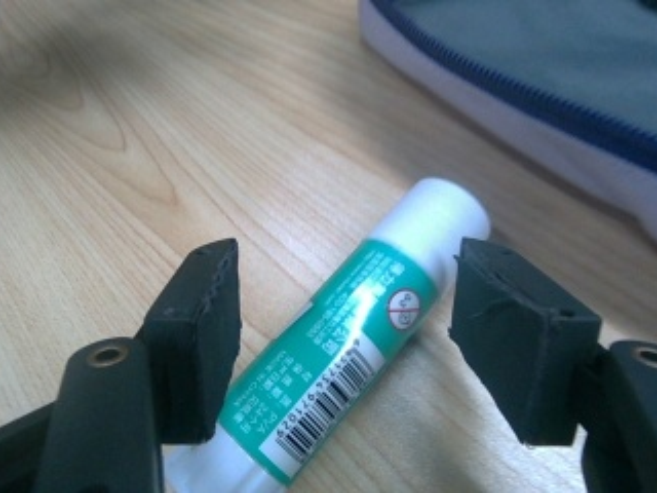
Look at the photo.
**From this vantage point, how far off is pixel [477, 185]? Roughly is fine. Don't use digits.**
fifteen centimetres

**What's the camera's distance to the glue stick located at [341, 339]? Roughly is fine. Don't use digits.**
eleven centimetres

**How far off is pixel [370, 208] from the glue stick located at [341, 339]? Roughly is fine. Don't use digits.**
six centimetres

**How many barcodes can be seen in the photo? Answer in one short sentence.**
There is one barcode.

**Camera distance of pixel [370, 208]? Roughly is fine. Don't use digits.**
fifteen centimetres

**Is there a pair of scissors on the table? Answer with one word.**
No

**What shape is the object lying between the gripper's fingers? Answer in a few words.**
A long cylinder

